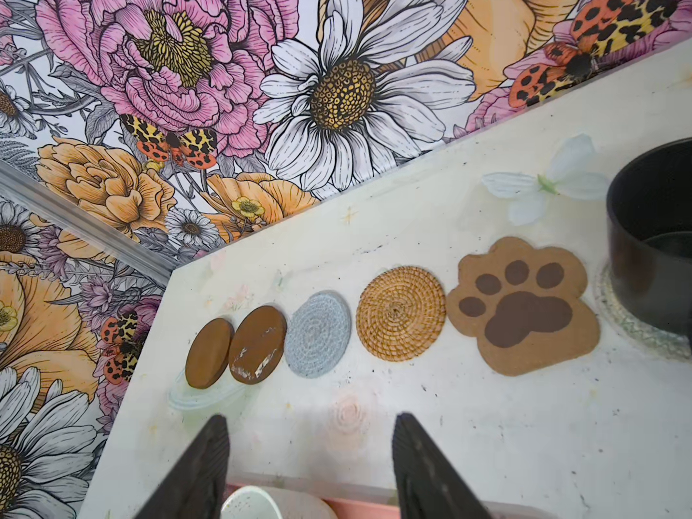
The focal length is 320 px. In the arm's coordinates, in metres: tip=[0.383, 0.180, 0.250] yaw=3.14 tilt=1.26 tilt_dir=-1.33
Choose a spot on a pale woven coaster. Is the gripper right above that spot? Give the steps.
Pale woven coaster: pixel (637, 337)
Spot straight below the gripper: (502, 498)
Error right in the picture ≈ 0.125 m
Error up in the picture ≈ 0.082 m
Picture right, in the arm's axes = (cos(yaw), sin(yaw)) = (cos(3.14), sin(3.14)) = (-1.000, 0.002)
Picture up, in the arm's axes = (-sin(yaw), cos(yaw)) = (-0.002, -1.000)
Move = error right × picture right + error up × picture up = 0.125 × (-1.000, 0.002) + 0.082 × (-0.002, -1.000) = (-0.125, -0.082) m
Target = tip + move = (0.383, 0.180) + (-0.125, -0.082) = (0.258, 0.098) m
Distance to move = √((-0.125)² + (-0.082)²) = 0.149 m
Lined up (within 0.02 m)? 0.149 ≥ 0.02, so no
